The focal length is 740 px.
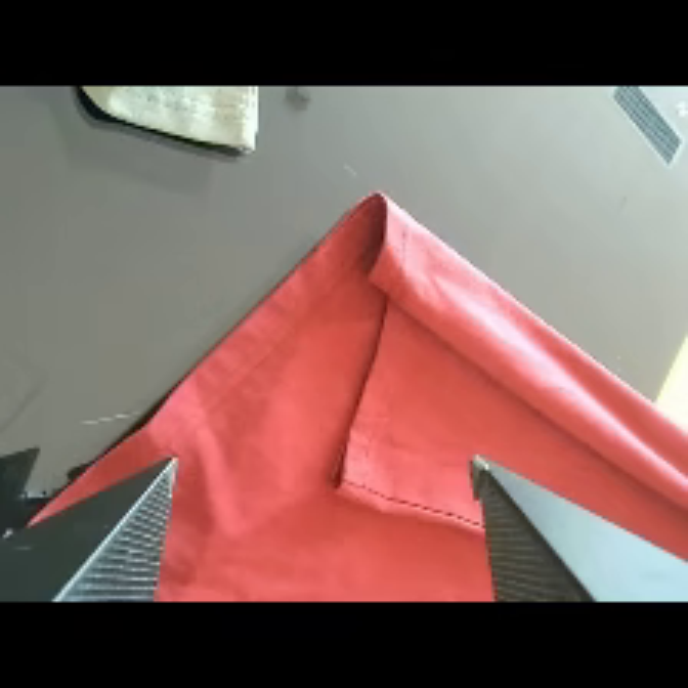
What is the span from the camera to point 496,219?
437 millimetres

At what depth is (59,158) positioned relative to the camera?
340mm

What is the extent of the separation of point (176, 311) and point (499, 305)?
174 millimetres

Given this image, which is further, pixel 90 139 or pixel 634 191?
pixel 634 191

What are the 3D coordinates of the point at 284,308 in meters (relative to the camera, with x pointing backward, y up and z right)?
(-0.371, 0.024, -0.018)

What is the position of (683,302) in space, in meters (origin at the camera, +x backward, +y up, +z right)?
(-0.491, 0.036, 0.242)

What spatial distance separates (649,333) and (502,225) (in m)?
0.127

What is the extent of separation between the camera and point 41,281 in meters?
0.330

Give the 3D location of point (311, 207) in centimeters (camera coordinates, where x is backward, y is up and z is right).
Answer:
(-39.0, 7.9, -0.5)

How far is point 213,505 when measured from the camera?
0.337 meters

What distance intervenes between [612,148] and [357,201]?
19.8 centimetres

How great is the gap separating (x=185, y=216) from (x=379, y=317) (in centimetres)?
11.1

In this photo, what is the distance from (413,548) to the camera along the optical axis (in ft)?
1.248

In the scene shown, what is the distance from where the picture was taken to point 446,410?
39.7 centimetres

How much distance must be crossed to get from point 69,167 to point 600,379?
0.308 meters

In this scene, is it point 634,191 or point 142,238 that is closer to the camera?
point 142,238

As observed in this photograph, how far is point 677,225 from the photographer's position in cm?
49.9

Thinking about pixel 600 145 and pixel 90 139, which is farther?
pixel 600 145

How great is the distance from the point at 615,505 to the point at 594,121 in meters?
0.246

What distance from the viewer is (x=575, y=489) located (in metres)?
0.426

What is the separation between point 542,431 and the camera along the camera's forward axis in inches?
16.48
